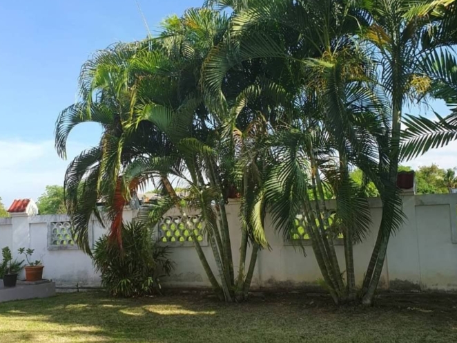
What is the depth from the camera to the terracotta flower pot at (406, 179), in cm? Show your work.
Edge pixels: (405, 170), (405, 190)
Physical size across the view: about 30.7 cm
Apparent size = 190 - 170 = 20 px
Focal length: about 450 px
Depth = focal length * physical size / apparent size = 450 * 30.7 / 20 = 690.8 cm
